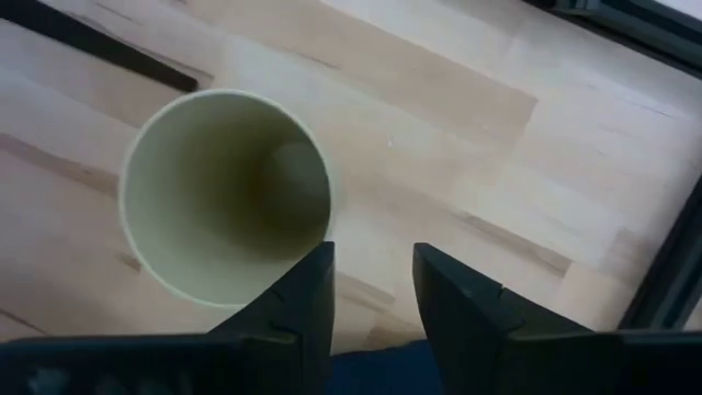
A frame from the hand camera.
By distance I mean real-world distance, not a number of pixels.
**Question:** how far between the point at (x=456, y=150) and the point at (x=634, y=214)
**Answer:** Around 12.6 centimetres

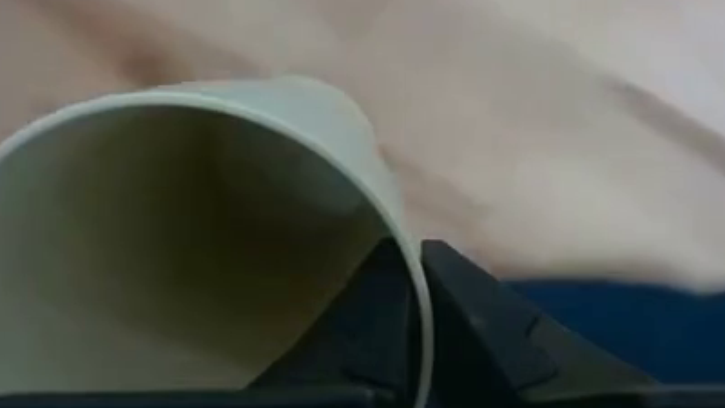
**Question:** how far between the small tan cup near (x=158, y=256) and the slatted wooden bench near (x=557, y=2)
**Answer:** Around 18.0 centimetres

